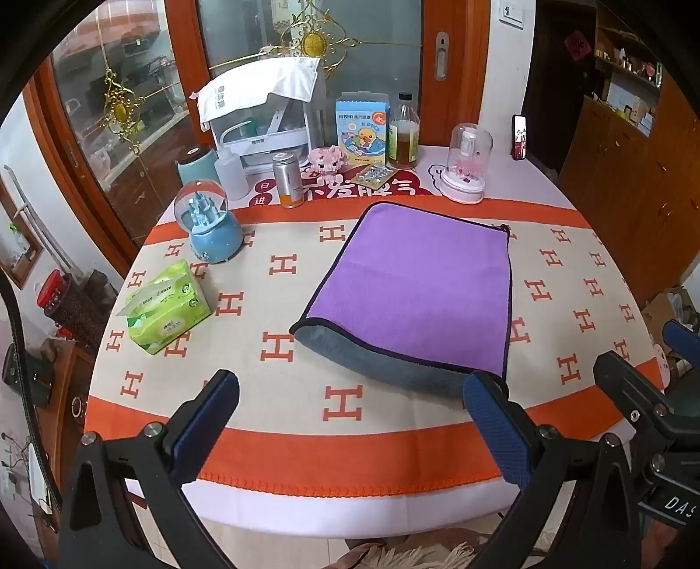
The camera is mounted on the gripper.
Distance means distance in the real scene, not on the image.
Q1. Please estimate how far the spot at pixel 201,301 lies from the spot at pixel 429,258. A rough figure will do. Answer in a sentence.
A1. The distance of the spot at pixel 201,301 from the spot at pixel 429,258 is about 37 cm.

Q2. The tablecloth at 341,455 — depth? A rough figure will do. Answer in a sentence.
A2. The tablecloth at 341,455 lies at roughly 27 cm from the camera.

Q3. 90 cm: is the spot at pixel 429,258 farther than that from the camera? Write 1 for yes and 0 for no.
A3. 0

Q4. What's the length of the vector from the spot at pixel 540,421 to the tablecloth at 341,455? A rough figure will do. Answer in a sentence.
A4. The spot at pixel 540,421 and the tablecloth at 341,455 sit about 27 cm from each other.

